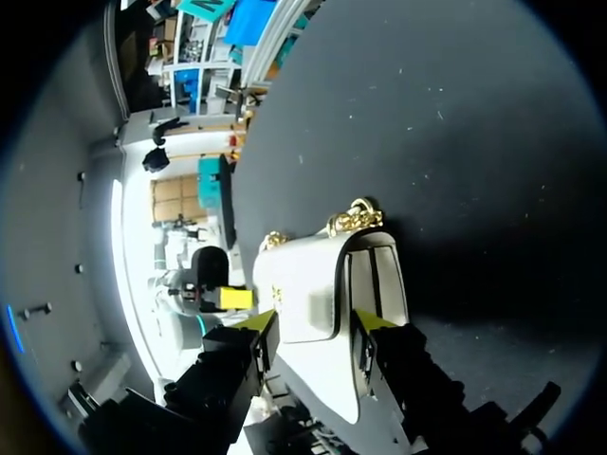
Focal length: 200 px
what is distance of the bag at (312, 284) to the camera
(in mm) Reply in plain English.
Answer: Looks like 116 mm.
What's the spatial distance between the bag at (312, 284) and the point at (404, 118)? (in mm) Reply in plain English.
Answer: Around 118 mm.
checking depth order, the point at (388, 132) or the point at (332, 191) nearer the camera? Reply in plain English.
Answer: The point at (388, 132) is closer.
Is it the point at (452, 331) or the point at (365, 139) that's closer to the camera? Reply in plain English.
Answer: I'd say the point at (452, 331).
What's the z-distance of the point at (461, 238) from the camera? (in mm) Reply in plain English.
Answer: It's 85 mm away.
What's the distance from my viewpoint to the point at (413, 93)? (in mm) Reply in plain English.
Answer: 90 mm from the camera.
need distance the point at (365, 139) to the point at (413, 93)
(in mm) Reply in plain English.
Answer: I get 53 mm.
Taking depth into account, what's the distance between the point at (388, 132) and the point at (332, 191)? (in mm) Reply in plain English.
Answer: Roughly 78 mm.
